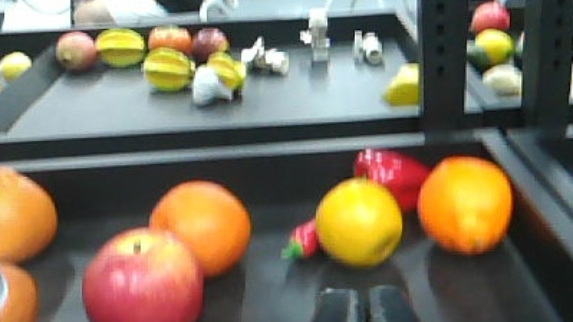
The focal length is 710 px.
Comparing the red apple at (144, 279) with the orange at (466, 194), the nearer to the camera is the red apple.
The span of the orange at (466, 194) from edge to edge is 9.3 cm.
